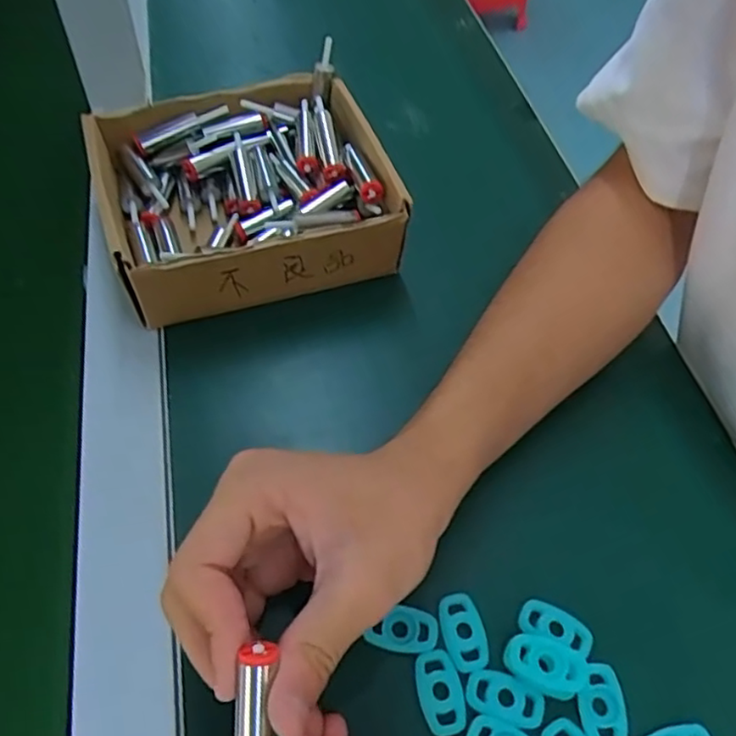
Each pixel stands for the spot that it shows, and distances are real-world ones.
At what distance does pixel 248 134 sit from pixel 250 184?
0.032m

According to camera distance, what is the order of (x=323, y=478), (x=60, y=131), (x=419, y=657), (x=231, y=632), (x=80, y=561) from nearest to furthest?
(x=231, y=632) → (x=323, y=478) → (x=419, y=657) → (x=80, y=561) → (x=60, y=131)

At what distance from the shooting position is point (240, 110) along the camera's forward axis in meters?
0.425

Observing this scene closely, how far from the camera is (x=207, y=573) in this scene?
8.70 inches

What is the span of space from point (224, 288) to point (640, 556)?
0.271 m

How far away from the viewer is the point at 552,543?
355mm

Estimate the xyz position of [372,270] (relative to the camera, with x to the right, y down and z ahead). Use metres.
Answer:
(0.003, -0.060, 0.391)

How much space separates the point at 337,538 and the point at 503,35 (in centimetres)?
218.7

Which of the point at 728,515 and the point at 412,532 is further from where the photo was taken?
the point at 728,515

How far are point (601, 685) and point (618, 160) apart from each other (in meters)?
0.280

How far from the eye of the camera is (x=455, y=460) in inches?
10.92

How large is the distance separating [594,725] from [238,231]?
0.318m

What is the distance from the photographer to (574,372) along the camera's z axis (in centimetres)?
33.2

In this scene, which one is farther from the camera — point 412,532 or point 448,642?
point 448,642

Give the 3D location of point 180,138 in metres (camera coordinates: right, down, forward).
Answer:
(-0.121, -0.148, 0.413)

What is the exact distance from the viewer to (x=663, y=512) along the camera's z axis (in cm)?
34.7

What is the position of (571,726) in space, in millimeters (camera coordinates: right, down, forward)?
(83, 146, 262)

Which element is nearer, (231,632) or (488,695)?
(231,632)

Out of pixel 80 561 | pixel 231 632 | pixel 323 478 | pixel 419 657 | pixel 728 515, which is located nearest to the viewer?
pixel 231 632

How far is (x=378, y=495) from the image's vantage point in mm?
250

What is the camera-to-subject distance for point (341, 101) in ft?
1.353

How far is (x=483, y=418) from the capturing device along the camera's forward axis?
0.291m

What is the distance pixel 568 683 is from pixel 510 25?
2.256m
